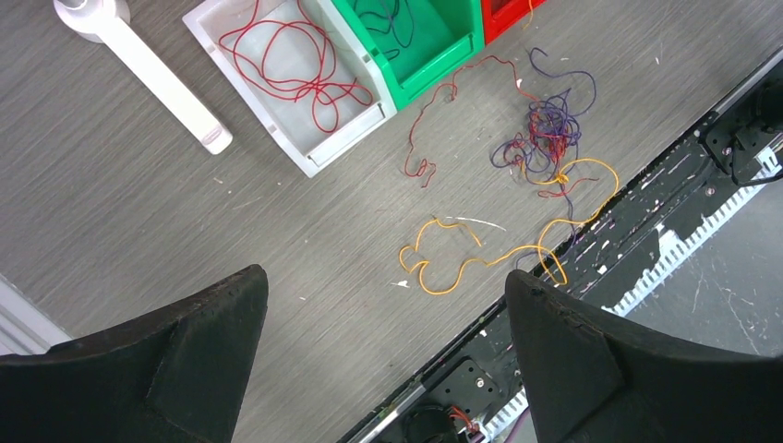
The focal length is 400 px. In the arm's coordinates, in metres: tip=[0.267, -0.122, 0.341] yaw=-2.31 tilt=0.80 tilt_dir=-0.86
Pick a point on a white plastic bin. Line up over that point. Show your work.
White plastic bin: at (314, 148)
Spot straight below the gripper: (357, 216)
Error right in the image ≈ -0.045 m
Error up in the image ≈ 0.075 m
Image right, in the arm's axes = (cos(yaw), sin(yaw)) = (cos(-2.31), sin(-2.31)) = (-0.674, -0.739)
Image up, in the arm's axes = (-sin(yaw), cos(yaw)) = (0.739, -0.674)
Move = error right × image right + error up × image up = -0.045 × (-0.674, -0.739) + 0.075 × (0.739, -0.674) = (0.086, -0.017) m
Goal = tip + move = (0.267, -0.122) + (0.086, -0.017) = (0.353, -0.139) m
Length of the move = √(0.086² + (-0.017)²) = 0.088 m
Lined up already (within 0.02 m)? 0.088 ≥ 0.02, so no
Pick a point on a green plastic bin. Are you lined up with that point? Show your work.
Green plastic bin: at (439, 41)
Spot straight below the gripper: (357, 216)
Error right in the image ≈ 0.096 m
Error up in the image ≈ 0.202 m
Image right, in the arm's axes = (cos(yaw), sin(yaw)) = (cos(-2.31), sin(-2.31)) = (-0.674, -0.739)
Image up, in the arm's axes = (-sin(yaw), cos(yaw)) = (0.739, -0.674)
Move = error right × image right + error up × image up = 0.096 × (-0.674, -0.739) + 0.202 × (0.739, -0.674) = (0.085, -0.207) m
Goal = tip + move = (0.267, -0.122) + (0.085, -0.207) = (0.352, -0.329) m
Length of the move = √(0.085² + (-0.207)²) = 0.224 m
Lined up (within 0.02 m)? 0.224 ≥ 0.02, so no
